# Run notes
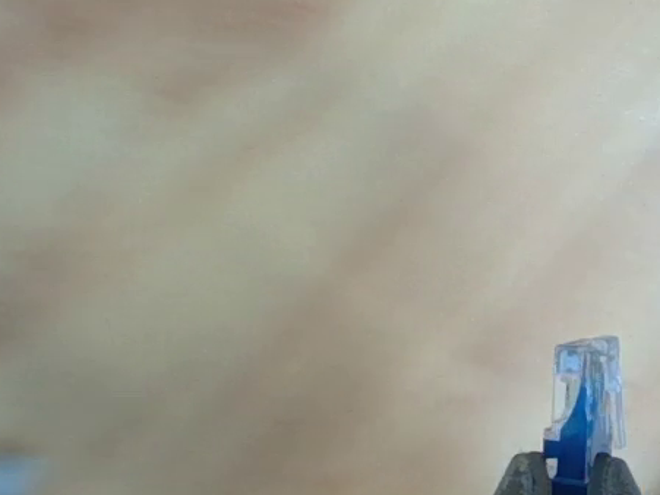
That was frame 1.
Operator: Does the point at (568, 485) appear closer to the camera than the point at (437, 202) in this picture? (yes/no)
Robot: Yes
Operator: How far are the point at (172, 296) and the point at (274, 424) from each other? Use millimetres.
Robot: 36 mm
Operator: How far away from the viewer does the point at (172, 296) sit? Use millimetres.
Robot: 223 mm
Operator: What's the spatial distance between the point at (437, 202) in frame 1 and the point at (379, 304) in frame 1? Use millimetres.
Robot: 27 mm
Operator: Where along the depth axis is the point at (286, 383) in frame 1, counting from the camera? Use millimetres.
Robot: 226 mm
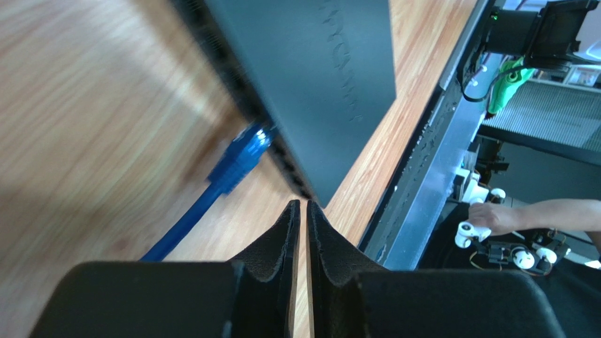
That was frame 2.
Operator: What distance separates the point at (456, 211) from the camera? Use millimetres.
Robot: 980 mm
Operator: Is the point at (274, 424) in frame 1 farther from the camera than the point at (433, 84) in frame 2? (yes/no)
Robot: No
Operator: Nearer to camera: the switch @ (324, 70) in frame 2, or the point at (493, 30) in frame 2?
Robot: The switch @ (324, 70) in frame 2
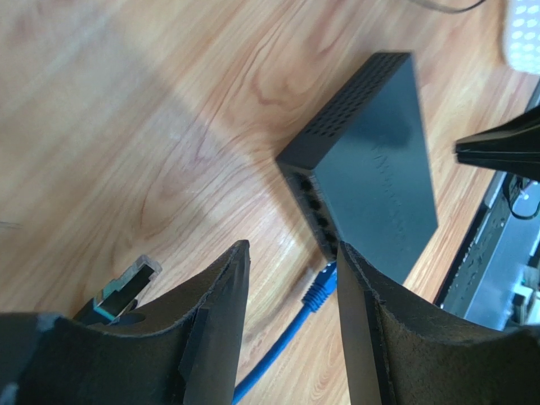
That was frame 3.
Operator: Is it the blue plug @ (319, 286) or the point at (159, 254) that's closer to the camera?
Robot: The point at (159, 254)
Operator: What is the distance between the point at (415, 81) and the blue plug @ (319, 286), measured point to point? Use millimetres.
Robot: 135 mm
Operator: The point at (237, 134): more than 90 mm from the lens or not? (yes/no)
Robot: Yes
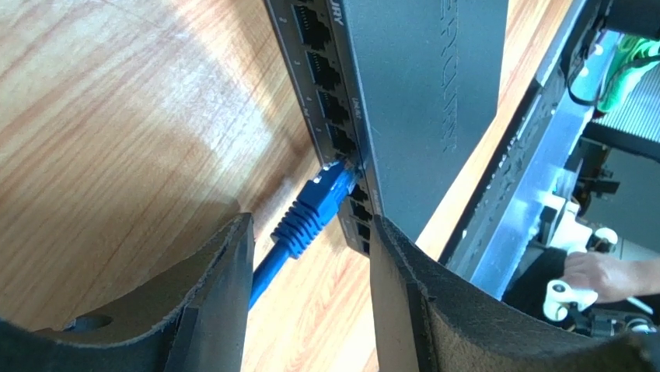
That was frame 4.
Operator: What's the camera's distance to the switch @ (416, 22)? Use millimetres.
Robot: 142 mm
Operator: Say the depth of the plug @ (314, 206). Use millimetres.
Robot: 152 mm
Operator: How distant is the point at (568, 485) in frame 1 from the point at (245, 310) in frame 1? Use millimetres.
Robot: 114 mm
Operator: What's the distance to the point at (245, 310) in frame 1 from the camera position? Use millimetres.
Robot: 224 mm
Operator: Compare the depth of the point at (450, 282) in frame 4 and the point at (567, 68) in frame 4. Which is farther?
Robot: The point at (567, 68) in frame 4
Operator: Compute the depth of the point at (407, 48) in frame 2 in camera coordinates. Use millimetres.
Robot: 273 mm
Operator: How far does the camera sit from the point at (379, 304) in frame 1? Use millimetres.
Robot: 225 mm
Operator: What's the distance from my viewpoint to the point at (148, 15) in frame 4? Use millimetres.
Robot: 96 mm
